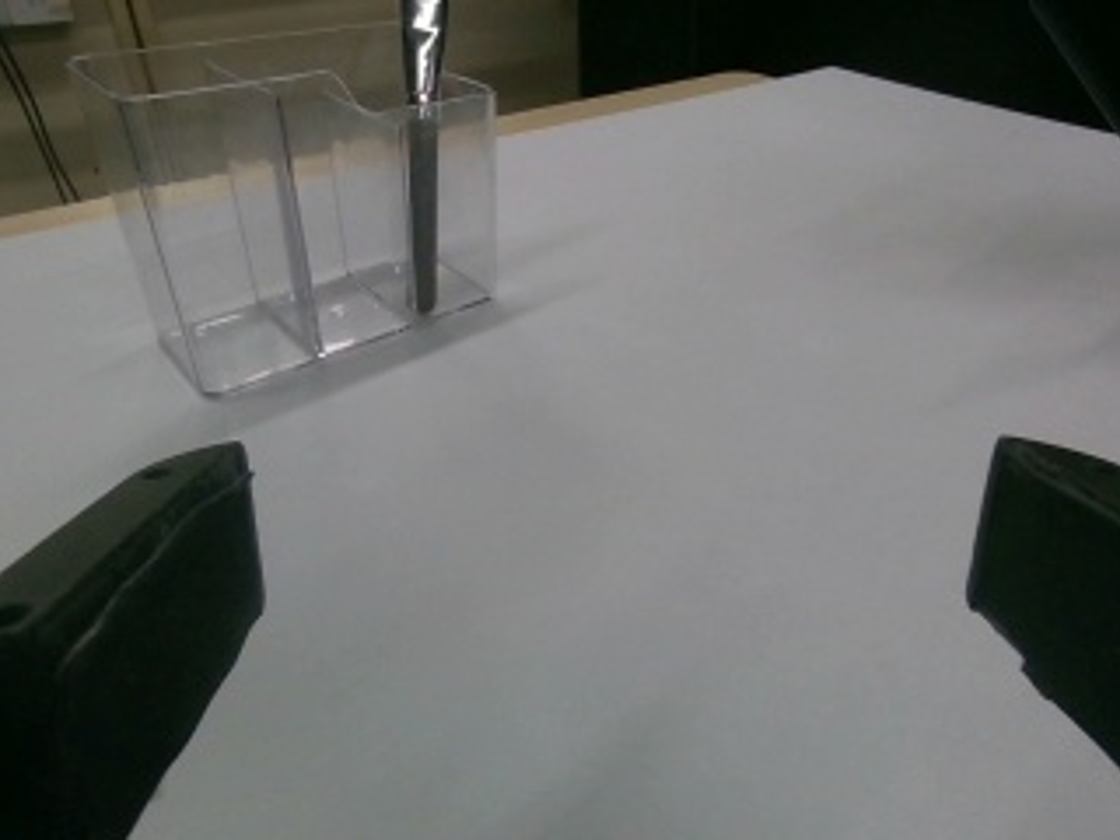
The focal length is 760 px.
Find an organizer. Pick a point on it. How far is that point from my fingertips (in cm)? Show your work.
Where the fingertips would meet: at (605, 470), depth ≈ 11.4 cm
Organizer: at (246, 131), depth ≈ 22.6 cm
Forward = object depth − fingertip depth = 22.6 − 11.4 = 11.2 cm
Right of the fingertips ≈ -9.7 cm
Down from the fingertips ≈ -9.4 cm
Total distance = √(forward² + right² + down²) = √(11.2² + (-9.7)² + (-9.4)²) = 17.5 cm
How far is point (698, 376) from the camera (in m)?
0.286
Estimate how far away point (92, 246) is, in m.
0.360
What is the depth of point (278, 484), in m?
0.233
